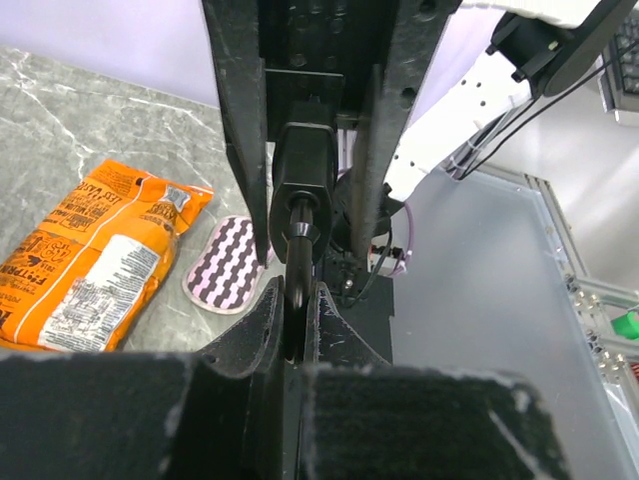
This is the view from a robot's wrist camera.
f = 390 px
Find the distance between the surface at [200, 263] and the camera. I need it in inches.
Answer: 20
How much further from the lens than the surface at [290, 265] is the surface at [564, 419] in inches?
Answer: 17
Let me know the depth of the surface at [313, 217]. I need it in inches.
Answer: 6
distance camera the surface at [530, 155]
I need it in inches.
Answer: 37
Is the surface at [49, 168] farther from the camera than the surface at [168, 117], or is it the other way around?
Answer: surface at [168, 117]
